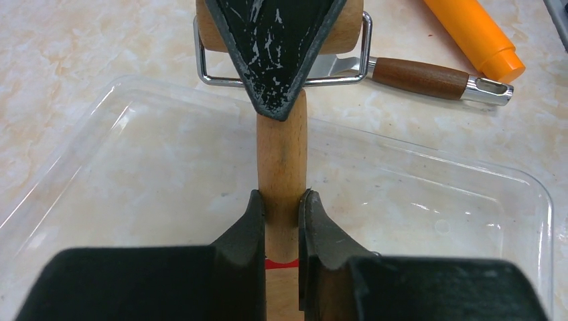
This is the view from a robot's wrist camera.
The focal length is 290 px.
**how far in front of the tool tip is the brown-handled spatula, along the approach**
13.5 cm

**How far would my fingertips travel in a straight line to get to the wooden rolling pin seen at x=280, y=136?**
4.1 cm

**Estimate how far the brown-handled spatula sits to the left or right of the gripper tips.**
11.7 cm right

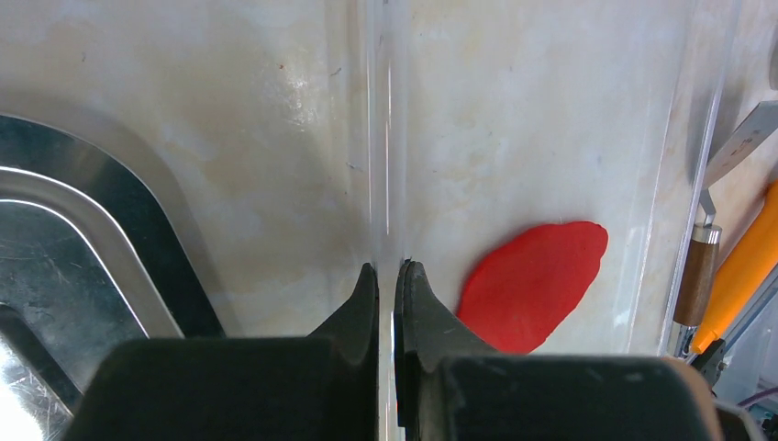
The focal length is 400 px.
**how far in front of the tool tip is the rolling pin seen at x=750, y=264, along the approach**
13.0 cm

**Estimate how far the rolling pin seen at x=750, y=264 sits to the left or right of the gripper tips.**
34.1 cm right

